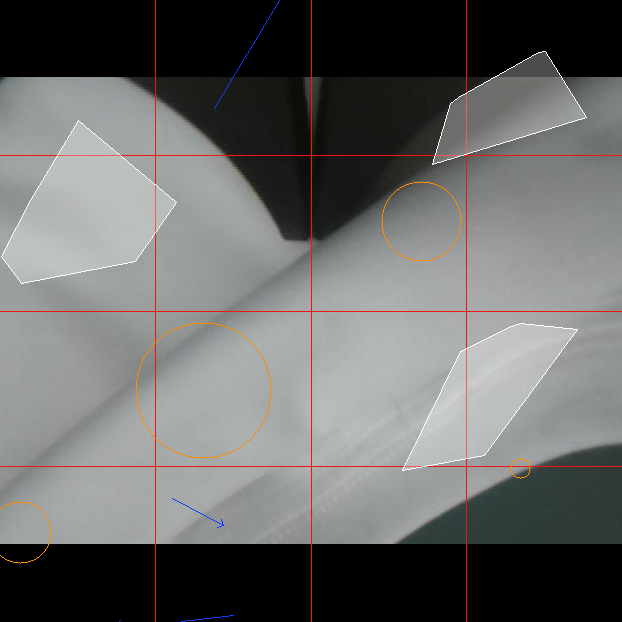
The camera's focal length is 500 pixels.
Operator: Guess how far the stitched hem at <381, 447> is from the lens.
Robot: ~117 mm
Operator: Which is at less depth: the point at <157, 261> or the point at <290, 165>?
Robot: The point at <290, 165>
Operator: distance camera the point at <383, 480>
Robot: ~115 mm
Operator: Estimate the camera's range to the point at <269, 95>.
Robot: ~65 mm
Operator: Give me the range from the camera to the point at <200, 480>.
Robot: ~134 mm
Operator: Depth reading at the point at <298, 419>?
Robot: ~124 mm
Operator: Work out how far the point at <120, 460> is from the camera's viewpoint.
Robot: ~137 mm
